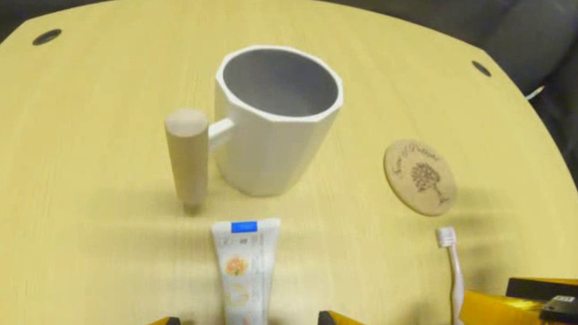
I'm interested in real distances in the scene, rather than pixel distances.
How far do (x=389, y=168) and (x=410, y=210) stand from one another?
0.050 metres

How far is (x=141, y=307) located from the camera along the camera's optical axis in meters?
0.153

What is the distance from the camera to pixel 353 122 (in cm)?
30.1

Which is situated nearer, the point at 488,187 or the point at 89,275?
the point at 89,275

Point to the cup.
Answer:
(275,116)

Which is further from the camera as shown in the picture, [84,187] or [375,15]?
[375,15]

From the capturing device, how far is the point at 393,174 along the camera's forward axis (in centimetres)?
27.0

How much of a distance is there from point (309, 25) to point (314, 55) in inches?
4.08

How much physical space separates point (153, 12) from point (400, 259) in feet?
1.707

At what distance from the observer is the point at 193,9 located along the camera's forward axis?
407 mm

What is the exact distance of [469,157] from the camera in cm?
31.9

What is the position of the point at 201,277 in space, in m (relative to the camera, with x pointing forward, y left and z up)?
(0.178, 0.058, -0.089)

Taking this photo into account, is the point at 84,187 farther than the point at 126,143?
No

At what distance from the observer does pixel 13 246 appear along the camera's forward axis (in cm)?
14.6

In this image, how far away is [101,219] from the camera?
183 millimetres

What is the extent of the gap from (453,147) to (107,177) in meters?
0.371

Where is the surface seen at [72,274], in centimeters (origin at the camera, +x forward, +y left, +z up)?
(15.1, 15.4, -8.8)

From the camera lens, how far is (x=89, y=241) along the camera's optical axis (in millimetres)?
170

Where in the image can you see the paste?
[246,321]
